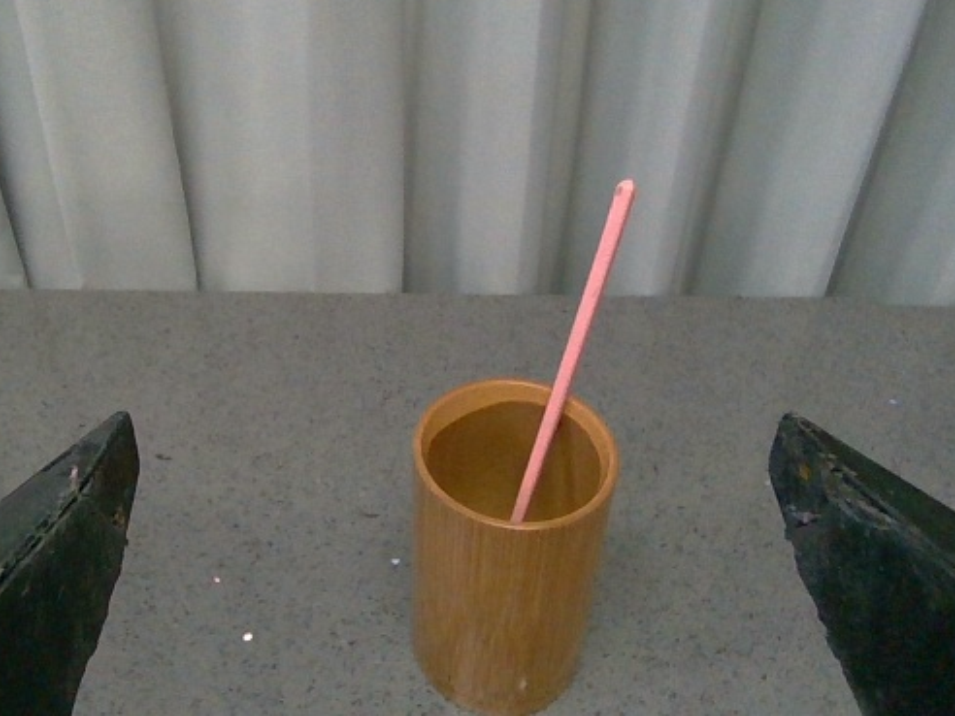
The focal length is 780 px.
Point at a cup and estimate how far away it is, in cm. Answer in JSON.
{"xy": [501, 588], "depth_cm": 29.2}
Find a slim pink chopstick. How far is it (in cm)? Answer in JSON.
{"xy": [622, 200], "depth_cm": 27.5}
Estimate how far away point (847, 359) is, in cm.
56.0
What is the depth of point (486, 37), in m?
0.546
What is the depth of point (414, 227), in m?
0.645
